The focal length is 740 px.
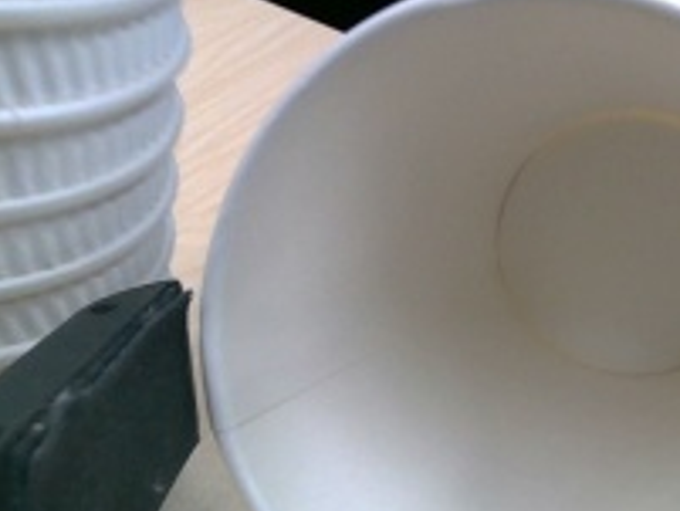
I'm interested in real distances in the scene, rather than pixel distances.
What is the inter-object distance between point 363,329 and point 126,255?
0.210 ft

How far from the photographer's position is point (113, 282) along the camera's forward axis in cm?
14.2

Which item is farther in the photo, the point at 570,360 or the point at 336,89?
the point at 570,360

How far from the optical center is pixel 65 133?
11.5 centimetres

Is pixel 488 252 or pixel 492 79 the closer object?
pixel 492 79

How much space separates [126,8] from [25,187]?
3.0cm

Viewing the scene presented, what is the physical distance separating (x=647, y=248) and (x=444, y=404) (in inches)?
1.52

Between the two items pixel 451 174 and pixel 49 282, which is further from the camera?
pixel 49 282

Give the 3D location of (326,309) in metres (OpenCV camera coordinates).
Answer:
(-0.001, 0.007, 0.090)

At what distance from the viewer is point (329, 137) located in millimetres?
84

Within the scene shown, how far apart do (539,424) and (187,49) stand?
90 millimetres

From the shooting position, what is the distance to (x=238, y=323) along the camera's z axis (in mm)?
83

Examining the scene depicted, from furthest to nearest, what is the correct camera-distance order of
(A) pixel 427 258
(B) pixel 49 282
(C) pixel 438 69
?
(B) pixel 49 282
(A) pixel 427 258
(C) pixel 438 69

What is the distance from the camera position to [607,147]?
0.10 m

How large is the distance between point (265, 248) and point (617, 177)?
0.167ft

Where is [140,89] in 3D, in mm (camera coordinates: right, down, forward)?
(-31, -26, 122)

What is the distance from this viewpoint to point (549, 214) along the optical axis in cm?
11.0

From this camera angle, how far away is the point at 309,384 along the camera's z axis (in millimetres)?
93

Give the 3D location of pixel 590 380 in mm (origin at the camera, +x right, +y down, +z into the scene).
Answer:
(40, 20, 112)

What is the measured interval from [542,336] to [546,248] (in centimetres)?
1.6

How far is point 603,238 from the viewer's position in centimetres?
10.8

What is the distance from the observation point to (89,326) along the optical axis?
3.41 inches

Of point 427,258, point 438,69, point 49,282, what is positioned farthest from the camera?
point 49,282
